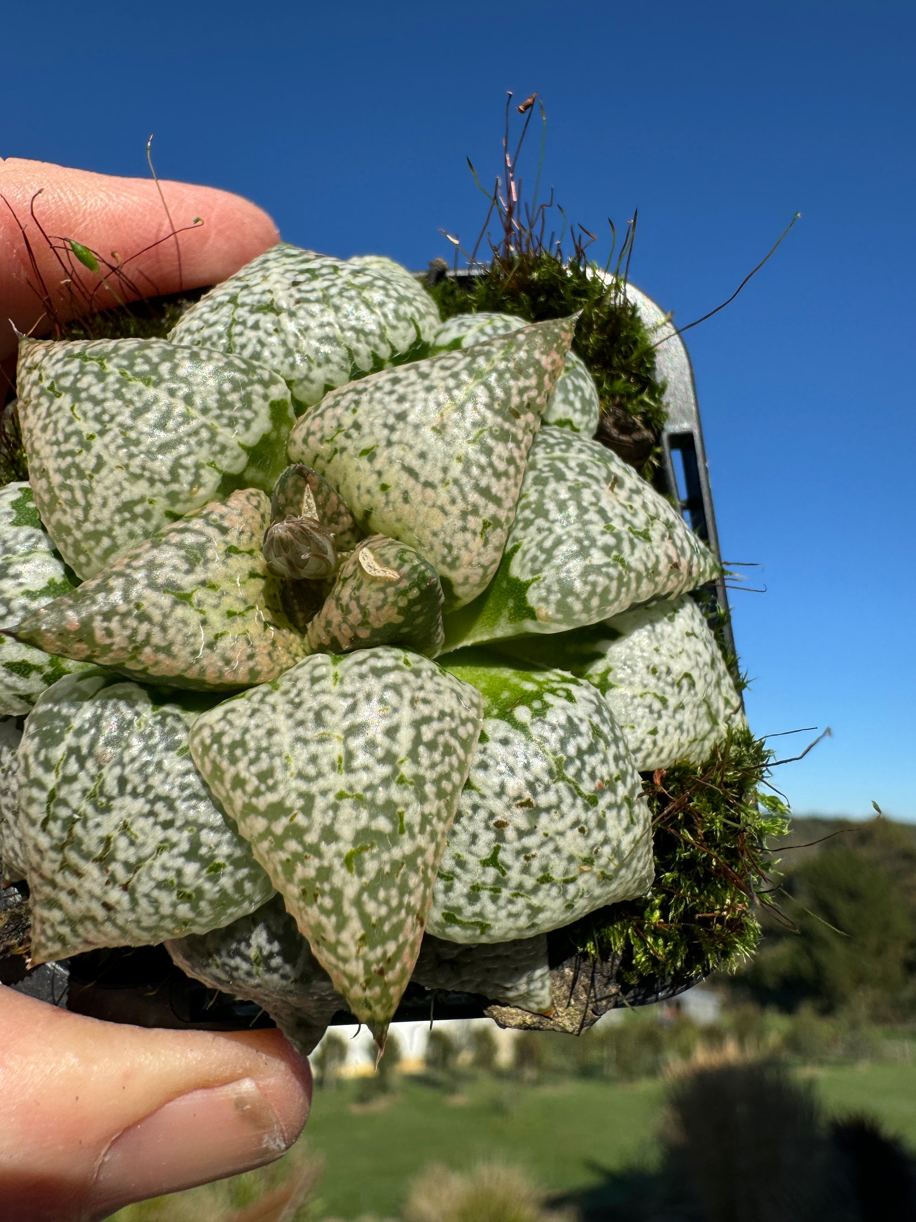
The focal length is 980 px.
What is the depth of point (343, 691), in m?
0.078
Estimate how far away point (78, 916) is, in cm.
8.2
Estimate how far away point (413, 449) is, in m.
0.082
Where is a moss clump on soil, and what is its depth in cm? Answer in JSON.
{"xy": [695, 871], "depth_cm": 10.3}
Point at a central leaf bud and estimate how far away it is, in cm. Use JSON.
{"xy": [299, 550], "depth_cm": 7.9}
